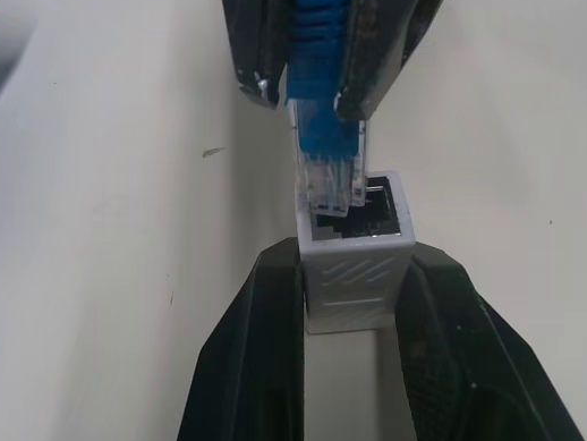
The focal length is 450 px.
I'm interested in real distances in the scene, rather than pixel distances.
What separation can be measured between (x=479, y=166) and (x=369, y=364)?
6.5 centimetres

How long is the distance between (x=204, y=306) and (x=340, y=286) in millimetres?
39

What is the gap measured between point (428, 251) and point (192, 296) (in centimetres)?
5.8

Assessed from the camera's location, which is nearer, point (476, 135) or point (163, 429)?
point (163, 429)

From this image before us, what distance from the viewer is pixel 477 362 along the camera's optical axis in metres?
0.060

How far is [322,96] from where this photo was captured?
0.063 metres

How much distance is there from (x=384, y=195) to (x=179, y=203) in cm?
6.5

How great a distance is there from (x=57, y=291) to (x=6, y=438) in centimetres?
3.3

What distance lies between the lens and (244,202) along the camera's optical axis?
124mm

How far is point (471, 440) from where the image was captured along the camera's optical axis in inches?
2.36

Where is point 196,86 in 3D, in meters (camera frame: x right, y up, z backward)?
(-0.033, 0.046, -0.153)

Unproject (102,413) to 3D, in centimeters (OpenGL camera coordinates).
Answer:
(-4.1, -4.2, -9.8)

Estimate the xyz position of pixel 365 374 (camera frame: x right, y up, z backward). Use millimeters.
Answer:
(15, -33, -94)

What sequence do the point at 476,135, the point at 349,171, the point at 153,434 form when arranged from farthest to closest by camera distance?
the point at 476,135 > the point at 153,434 > the point at 349,171

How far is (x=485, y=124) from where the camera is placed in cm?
13.2

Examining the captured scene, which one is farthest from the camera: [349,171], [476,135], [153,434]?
[476,135]

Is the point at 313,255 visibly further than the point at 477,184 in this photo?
No

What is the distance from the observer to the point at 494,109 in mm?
135

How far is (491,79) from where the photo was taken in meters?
0.142

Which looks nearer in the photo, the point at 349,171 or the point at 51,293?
the point at 349,171

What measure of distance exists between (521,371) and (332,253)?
0.034 meters

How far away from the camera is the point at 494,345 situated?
6.2 centimetres

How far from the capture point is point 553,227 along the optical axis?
4.36 inches
